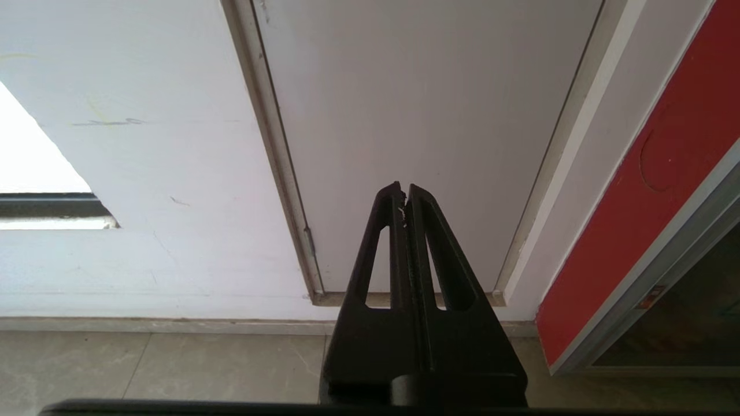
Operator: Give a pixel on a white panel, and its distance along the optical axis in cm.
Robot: x=417, y=115, 69.7 cm
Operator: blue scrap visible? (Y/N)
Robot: N
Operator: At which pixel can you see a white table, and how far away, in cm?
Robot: No white table in this image
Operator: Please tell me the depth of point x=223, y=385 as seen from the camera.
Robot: Approx. 111.3 cm
